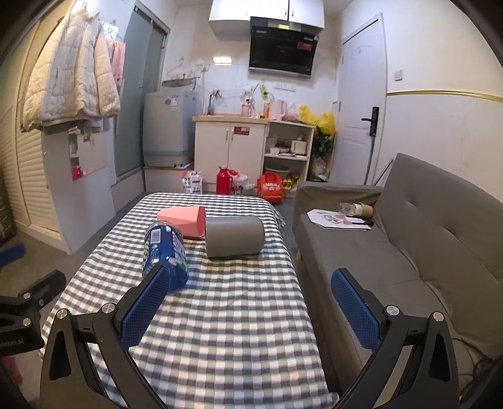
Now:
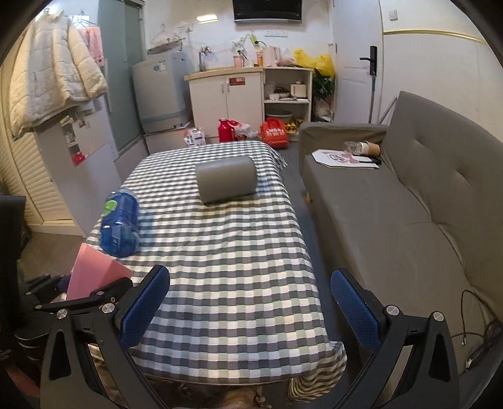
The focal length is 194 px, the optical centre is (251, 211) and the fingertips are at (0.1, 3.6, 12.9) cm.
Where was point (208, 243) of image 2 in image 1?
[213, 299]
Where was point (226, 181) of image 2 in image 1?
[235, 239]
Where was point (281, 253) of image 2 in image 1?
[286, 315]
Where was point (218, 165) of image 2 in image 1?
[227, 222]
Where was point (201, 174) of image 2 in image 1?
[210, 229]
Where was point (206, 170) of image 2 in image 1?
[215, 225]
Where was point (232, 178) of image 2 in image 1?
[240, 237]
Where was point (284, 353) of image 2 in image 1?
[287, 390]
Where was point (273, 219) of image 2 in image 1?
[277, 281]
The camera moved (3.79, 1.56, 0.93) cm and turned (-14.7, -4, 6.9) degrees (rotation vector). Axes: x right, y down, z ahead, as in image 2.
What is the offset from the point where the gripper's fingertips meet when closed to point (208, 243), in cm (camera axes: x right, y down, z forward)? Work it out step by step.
Same point in image 1: (213, 299)
Lens distortion: small
Corrected for the turn = (213, 299) rotated by (14.7, 4, -6.9) degrees = (236, 246)
Shift in x = 236 − 208 = 28 px
Pixels from centre = 236 − 251 = -15 px
Depth = (focal length × move right − pixels from centre × move ahead) ÷ shift = (194 × 3.79 − (-15) × 0.93) ÷ 28 = (735.26 − (-13.95)) ÷ 28 = 749.21 ÷ 28 = 26.8 cm
Right of the camera = (x − centre x) × depth ÷ focal length = (208 − 251) × 26.8 ÷ 194 = -5.9 cm
Down from the camera = (y − centre y) × depth ÷ focal length = (243 − 211) × 26.8 ÷ 194 = 4.4 cm
Offset = (right, down, depth) − fingertips = (-5.9, 4.4, 26.8) − (0.1, 3.6, 12.9) = (-6.0, 0.8, 13.9) cm
Between the fingers? no
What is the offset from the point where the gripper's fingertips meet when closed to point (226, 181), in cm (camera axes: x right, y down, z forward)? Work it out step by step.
Same point in image 1: (235, 239)
Lens distortion: small
Corrected for the turn = (235, 239) rotated by (14.7, 4, -6.9) degrees = (249, 190)
Shift in x = 249 − 226 = 23 px
Pixels from centre = 249 − 251 = -2 px
Depth = (focal length × move right − pixels from centre × move ahead) ÷ shift = (194 × 3.79 − (-2) × 0.93) ÷ 23 = (735.26 − (-1.86)) ÷ 23 = 737.12 ÷ 23 = 32.0 cm
Right of the camera = (x − centre x) × depth ÷ focal length = (226 − 251) × 32.0 ÷ 194 = -4.1 cm
Down from the camera = (y − centre y) × depth ÷ focal length = (181 − 211) × 32.0 ÷ 194 = -4.9 cm
Offset = (right, down, depth) − fingertips = (-4.1, -4.9, 32.0) − (0.1, 3.6, 12.9) = (-4.2, -8.5, 19.1) cm
Between the fingers? no
